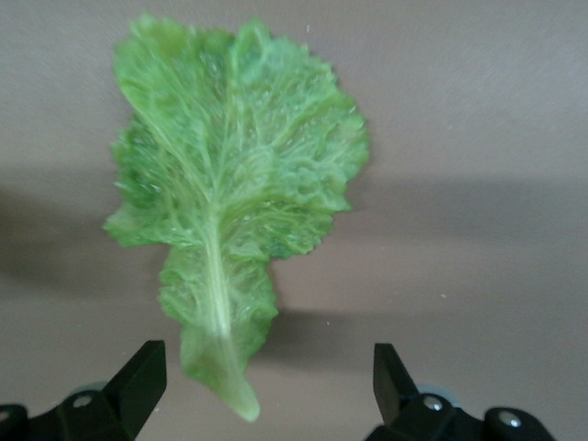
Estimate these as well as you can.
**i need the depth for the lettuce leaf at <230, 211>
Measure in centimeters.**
15.7 cm.

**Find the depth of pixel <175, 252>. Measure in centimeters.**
16.4 cm.

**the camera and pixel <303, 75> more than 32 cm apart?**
Nope.

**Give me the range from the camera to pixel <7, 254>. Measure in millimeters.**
187 mm.

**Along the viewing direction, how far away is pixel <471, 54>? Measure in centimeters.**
16.0 cm.

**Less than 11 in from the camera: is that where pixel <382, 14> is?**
Yep.

